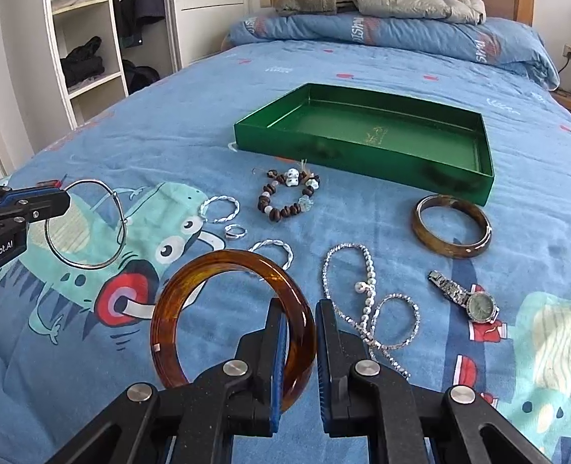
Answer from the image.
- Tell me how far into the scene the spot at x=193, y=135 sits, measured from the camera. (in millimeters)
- Estimated at 431 mm.
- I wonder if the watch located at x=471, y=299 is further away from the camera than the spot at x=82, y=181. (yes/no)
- no
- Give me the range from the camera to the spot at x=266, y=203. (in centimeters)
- Its depth is about 28.8 cm.
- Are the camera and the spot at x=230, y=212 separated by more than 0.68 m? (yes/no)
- no
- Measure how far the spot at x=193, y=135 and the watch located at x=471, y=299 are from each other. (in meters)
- That's roughly 0.409 m.
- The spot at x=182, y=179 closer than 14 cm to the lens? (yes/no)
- no
